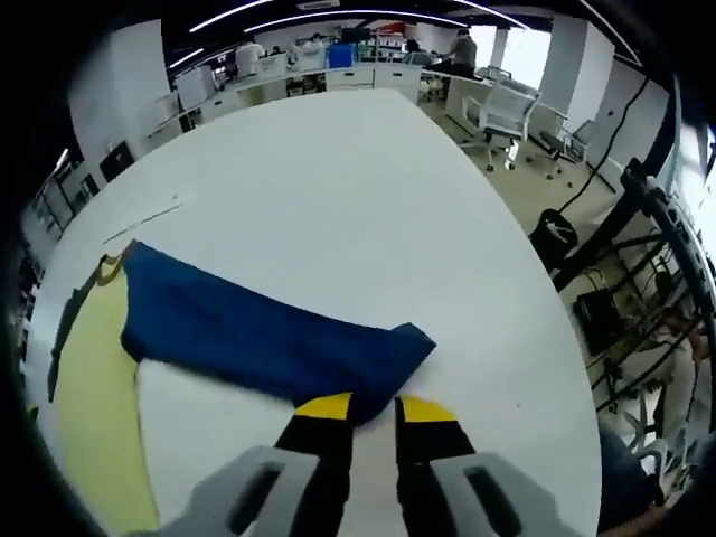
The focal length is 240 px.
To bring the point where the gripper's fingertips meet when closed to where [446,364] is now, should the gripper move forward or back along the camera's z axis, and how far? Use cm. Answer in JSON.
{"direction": "forward", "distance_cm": 2.2}

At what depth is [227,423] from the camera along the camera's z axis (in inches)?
4.85

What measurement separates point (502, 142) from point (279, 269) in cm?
281.2

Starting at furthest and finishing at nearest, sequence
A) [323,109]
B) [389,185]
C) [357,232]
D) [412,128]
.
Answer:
[323,109]
[412,128]
[389,185]
[357,232]

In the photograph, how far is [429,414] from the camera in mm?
87

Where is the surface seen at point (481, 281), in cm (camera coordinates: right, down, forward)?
(9.4, -0.5, 18.6)

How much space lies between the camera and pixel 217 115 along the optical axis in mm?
1335

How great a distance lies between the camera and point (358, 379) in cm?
11.7

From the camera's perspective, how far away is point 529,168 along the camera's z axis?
187.1 centimetres

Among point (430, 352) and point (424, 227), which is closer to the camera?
point (430, 352)

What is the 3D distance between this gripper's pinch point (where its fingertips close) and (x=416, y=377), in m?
0.026

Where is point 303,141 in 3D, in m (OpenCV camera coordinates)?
(-0.116, -0.250, 0.337)

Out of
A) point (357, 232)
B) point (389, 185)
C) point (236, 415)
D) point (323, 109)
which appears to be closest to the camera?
point (236, 415)

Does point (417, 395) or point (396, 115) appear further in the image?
point (396, 115)

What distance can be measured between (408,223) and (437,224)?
1.16 inches

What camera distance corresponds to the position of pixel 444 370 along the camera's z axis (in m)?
0.147

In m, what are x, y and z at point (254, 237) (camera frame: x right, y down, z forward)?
(-0.118, -0.050, 0.214)

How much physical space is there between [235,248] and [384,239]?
0.486 feet

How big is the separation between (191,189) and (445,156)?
414 millimetres

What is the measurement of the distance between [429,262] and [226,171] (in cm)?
35.0

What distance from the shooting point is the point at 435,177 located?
269mm

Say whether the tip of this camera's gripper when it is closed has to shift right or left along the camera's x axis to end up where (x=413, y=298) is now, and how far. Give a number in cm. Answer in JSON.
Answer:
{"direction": "right", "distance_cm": 2.1}

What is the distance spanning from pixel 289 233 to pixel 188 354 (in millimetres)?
144

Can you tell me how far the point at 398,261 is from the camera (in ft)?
0.643

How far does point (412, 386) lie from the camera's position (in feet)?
0.467

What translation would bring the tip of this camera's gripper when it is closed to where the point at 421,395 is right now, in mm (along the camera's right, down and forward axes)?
(21, 15, 11)

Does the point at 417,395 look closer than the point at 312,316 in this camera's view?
Yes
